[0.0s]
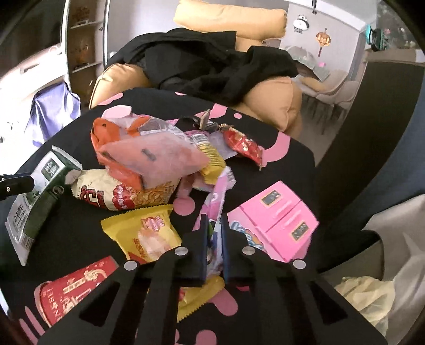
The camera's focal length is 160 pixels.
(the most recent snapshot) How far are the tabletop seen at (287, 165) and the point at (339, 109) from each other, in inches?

111.6

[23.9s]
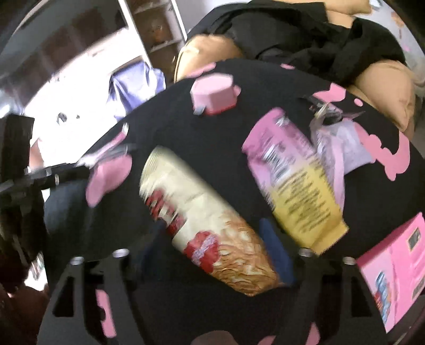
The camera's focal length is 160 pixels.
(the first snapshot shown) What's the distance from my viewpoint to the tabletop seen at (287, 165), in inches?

11.4

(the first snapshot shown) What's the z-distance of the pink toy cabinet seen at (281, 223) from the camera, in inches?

5.8

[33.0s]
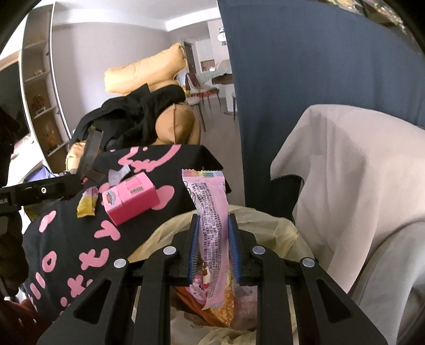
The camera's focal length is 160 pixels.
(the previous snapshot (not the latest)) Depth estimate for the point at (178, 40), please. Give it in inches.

48.3

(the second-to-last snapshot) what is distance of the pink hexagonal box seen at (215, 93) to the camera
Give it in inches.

7.6

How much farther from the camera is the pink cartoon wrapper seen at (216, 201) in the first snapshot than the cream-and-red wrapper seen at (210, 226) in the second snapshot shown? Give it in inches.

1.0

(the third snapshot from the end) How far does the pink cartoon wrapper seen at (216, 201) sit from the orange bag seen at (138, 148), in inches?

3.7

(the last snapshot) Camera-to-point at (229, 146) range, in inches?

70.9

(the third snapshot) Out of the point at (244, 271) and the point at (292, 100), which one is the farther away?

point at (292, 100)

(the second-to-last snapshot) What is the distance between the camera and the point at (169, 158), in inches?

5.7

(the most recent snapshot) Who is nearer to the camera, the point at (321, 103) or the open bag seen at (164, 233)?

open bag seen at (164, 233)

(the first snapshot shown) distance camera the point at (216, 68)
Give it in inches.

19.9

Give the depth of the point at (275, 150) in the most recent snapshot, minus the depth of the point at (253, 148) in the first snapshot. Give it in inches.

5.3

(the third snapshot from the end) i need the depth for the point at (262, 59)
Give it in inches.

13.0

